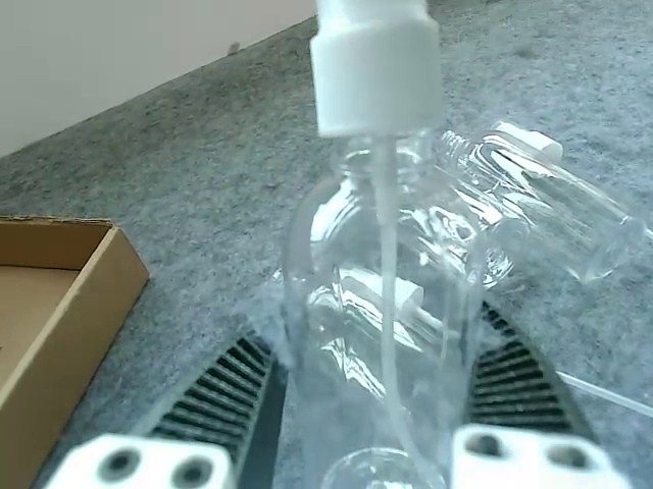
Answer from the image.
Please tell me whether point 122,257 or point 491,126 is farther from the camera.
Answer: Point 491,126
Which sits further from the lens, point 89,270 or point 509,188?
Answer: Point 509,188
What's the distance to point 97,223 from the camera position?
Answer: 9.5 inches
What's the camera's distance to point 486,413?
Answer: 3.5 inches
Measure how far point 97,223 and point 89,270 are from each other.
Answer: 1.4 inches
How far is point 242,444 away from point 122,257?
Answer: 7.0 inches
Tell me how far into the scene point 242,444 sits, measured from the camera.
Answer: 3.5 inches
